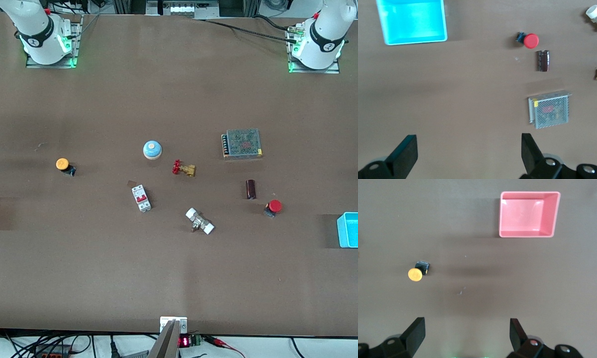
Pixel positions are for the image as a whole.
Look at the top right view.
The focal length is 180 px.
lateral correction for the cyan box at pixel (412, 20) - Left
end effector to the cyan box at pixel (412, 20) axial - 32.3 cm
